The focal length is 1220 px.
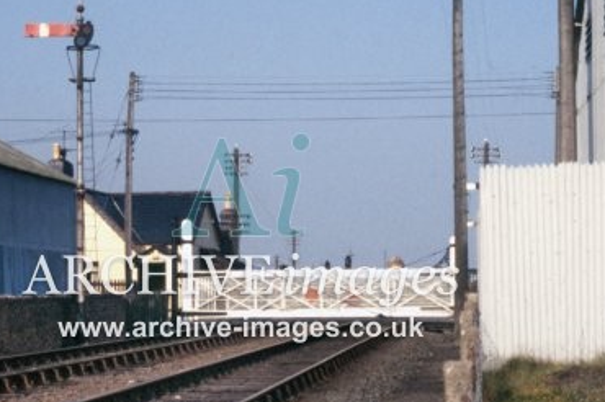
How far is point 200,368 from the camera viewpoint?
67.8 feet

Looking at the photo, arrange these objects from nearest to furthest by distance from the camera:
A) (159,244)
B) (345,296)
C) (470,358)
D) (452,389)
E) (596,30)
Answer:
1. (452,389)
2. (470,358)
3. (596,30)
4. (345,296)
5. (159,244)

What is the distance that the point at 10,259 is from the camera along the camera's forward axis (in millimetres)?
34946

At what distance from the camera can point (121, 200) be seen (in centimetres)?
7700

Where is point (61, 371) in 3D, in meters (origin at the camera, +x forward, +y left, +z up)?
(21.04, 4.20, -2.97)

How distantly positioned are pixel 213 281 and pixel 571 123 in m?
14.6

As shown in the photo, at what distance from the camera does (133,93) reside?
4472 cm

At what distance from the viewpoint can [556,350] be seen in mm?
18167

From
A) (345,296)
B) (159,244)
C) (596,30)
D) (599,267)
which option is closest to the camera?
(599,267)

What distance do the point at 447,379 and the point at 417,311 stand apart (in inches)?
1026

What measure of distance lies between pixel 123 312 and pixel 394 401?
1881 cm

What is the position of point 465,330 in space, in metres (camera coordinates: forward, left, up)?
(9.48, -1.25, -1.00)

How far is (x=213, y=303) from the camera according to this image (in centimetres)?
3353

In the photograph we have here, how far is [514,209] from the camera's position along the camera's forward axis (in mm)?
18367

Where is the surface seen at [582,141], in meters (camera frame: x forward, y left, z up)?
(27.27, -6.14, 1.30)

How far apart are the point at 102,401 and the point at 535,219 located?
7.03 meters

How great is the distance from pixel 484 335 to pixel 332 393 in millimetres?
2584

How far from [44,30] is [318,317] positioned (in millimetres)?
11415

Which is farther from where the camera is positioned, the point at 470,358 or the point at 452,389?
the point at 470,358

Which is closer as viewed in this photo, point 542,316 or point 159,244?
point 542,316

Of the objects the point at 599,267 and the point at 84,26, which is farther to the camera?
the point at 84,26

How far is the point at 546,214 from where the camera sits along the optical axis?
1830cm

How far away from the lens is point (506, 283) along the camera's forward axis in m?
18.3
